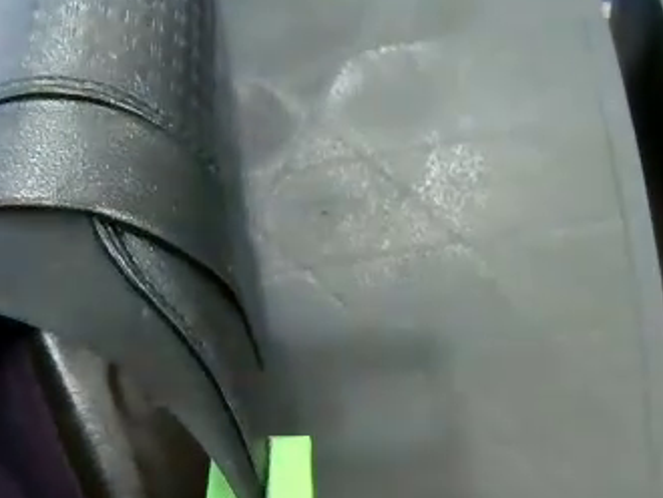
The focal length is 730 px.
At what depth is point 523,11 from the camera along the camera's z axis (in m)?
0.225

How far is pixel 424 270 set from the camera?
223 millimetres

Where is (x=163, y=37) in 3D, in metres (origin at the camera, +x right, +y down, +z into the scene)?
(-0.034, -0.044, 0.142)

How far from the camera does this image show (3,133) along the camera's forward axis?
11.9 centimetres

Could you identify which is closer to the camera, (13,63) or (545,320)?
(13,63)

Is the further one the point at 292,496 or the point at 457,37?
the point at 457,37

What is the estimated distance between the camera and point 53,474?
139 millimetres

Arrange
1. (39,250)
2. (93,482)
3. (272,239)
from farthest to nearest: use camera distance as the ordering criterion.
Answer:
1. (272,239)
2. (93,482)
3. (39,250)

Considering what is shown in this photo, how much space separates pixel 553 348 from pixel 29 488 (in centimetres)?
16.0

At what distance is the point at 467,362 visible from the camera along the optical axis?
0.223m

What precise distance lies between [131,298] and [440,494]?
0.146m

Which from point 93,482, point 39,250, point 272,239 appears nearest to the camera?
point 39,250

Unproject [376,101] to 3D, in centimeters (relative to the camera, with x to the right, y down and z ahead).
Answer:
(1.4, -4.6, 22.3)

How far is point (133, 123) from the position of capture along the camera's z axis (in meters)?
0.129

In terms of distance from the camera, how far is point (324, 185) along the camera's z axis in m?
0.223

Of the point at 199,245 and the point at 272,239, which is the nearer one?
the point at 199,245

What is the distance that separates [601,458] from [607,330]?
0.042 m

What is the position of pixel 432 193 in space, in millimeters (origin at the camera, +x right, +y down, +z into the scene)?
(31, -17, 223)

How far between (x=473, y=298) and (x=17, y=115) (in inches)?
5.82

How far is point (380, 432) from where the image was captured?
0.223m

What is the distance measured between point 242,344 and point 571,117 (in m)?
0.145

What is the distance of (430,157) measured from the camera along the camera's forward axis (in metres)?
0.223
